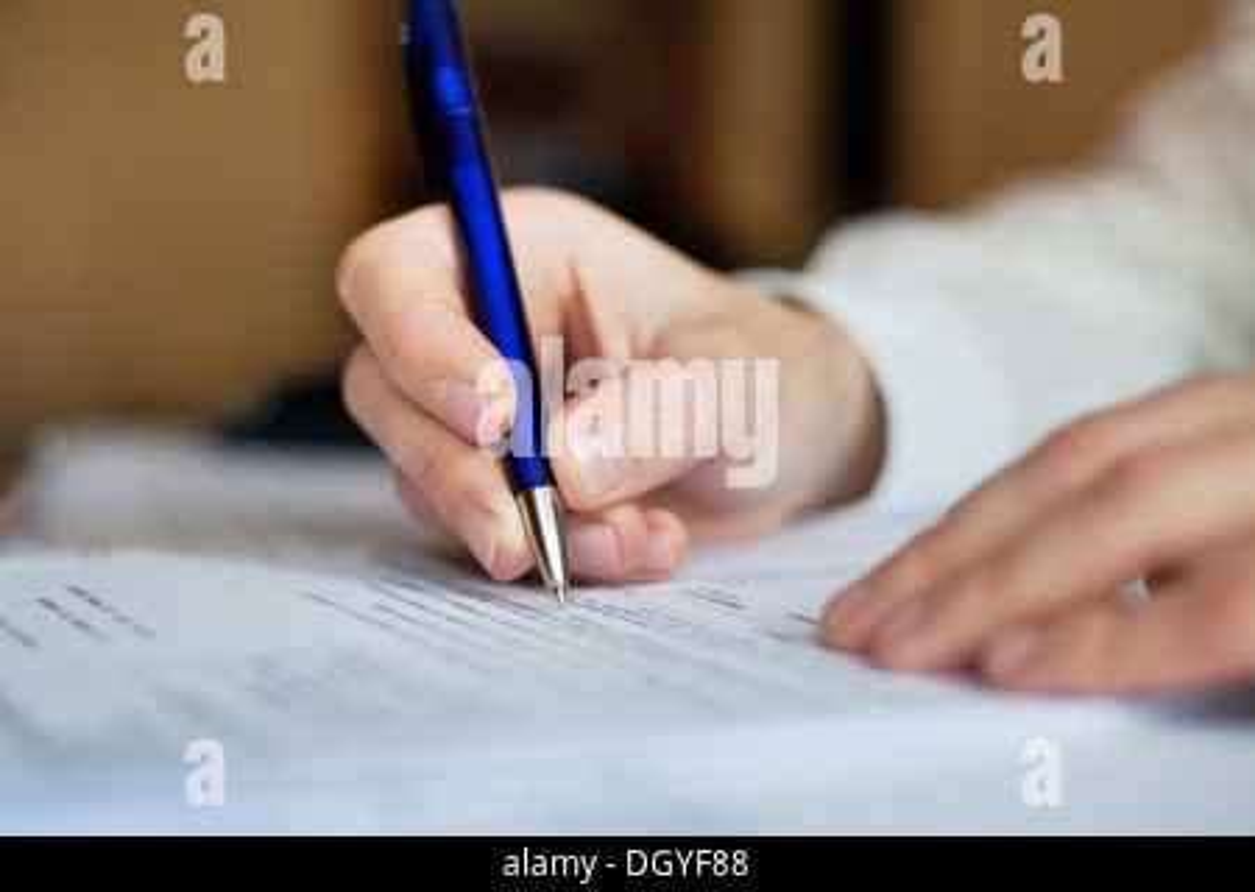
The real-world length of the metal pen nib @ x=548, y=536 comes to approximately 2.2 cm.
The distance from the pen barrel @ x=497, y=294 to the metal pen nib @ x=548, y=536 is 5.1 cm.
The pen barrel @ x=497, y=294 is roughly 0.9 cm across.
